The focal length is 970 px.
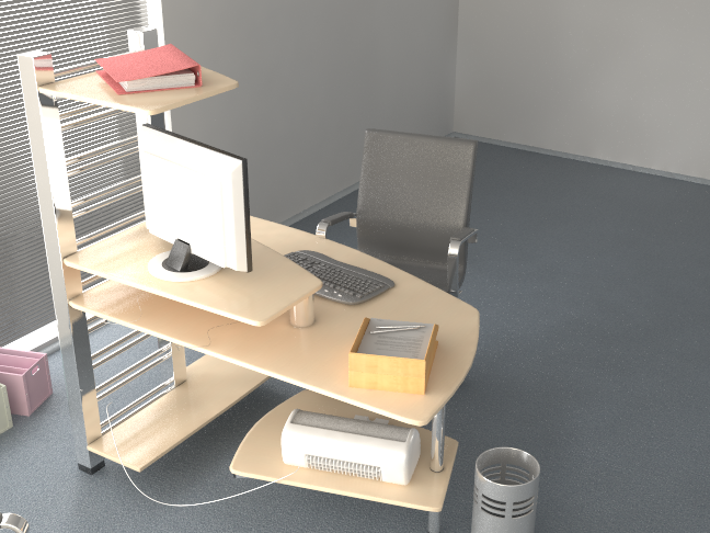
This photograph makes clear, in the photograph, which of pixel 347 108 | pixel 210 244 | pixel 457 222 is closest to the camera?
pixel 210 244

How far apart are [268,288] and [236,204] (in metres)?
0.29

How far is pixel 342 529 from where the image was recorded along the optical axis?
3.40 meters

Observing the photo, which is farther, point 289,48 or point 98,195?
point 289,48

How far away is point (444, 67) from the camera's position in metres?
7.21

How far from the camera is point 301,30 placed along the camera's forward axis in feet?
18.4

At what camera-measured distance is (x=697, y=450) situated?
3799 millimetres

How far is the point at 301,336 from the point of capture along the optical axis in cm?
315

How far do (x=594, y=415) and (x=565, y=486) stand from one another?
1.71 ft

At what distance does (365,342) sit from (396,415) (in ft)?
1.00

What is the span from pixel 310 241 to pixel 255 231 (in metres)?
0.24

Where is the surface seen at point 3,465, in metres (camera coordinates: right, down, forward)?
(-1.33, 0.75, 3.75)

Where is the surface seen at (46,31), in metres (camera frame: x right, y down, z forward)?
(-1.30, -1.00, 4.20)

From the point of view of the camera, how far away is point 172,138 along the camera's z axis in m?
3.17

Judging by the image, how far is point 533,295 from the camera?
505 cm

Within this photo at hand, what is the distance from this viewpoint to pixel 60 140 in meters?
3.19

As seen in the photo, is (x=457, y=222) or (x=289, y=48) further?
(x=289, y=48)

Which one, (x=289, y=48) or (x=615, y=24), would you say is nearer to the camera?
(x=289, y=48)

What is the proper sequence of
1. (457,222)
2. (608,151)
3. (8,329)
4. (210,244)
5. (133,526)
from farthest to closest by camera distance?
(608,151)
(8,329)
(457,222)
(133,526)
(210,244)

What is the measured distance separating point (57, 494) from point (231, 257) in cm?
121

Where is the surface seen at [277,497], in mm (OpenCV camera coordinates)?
(-280, 841, 3557)

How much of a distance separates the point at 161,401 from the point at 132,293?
64 cm

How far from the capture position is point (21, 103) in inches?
165
